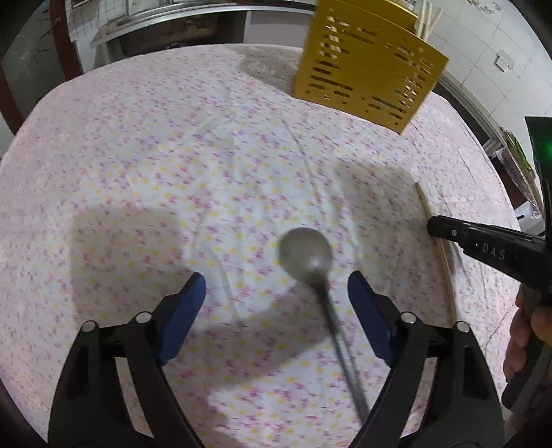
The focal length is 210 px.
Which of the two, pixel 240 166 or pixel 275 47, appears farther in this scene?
pixel 275 47

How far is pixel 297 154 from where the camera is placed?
175 mm

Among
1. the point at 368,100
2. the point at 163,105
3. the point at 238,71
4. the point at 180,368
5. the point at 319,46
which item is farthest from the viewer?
the point at 238,71

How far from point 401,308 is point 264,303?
0.105 meters

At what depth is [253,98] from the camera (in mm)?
202

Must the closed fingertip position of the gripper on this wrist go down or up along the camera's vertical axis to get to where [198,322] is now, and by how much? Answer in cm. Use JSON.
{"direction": "down", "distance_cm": 2.6}

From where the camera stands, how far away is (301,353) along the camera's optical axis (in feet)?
0.368

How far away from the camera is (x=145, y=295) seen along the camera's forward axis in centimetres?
11.0

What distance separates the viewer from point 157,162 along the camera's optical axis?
0.488ft

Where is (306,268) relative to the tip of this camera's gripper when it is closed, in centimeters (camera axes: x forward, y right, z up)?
(0.5, 2.0, 0.3)

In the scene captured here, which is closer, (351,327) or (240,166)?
(351,327)

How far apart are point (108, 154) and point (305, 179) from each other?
18.1 centimetres

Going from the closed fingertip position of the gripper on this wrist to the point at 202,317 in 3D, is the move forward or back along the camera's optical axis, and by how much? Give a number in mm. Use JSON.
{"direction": "back", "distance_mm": 18}

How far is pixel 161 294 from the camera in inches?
4.44

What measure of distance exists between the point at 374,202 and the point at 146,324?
0.180 metres

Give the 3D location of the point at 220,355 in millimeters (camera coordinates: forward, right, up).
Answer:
(104, -32, -80)

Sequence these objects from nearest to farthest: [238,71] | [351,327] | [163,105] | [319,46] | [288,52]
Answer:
[351,327], [319,46], [163,105], [238,71], [288,52]

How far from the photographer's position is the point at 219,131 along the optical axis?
17.2 centimetres

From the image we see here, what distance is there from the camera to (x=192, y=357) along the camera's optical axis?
10.0 centimetres

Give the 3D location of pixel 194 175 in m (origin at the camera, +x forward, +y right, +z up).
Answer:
(0.150, -0.061, 0.033)

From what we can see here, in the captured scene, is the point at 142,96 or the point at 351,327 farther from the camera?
the point at 142,96

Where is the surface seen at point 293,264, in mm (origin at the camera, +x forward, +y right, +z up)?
(136, 11, -29)

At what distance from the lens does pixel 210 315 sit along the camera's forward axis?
11.4 centimetres

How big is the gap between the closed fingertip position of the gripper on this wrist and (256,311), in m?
0.026

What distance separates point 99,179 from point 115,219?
49 millimetres

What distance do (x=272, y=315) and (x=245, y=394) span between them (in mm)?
56

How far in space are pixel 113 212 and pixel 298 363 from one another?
0.166m
